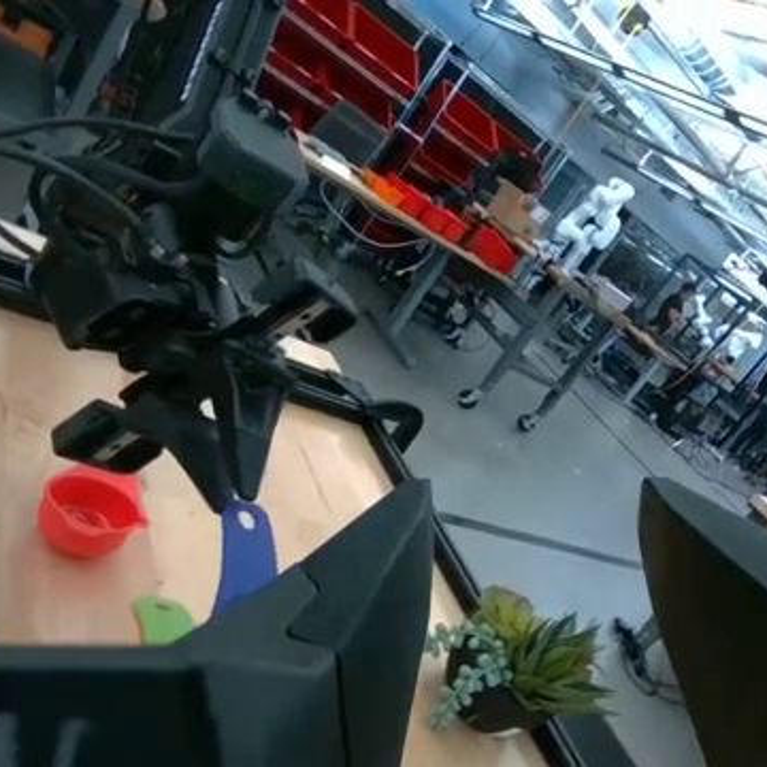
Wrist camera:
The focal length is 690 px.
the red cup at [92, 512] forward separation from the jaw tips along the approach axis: 292 mm
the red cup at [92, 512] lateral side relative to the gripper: Left
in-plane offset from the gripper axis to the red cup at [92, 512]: Left 255 mm; down 177 mm
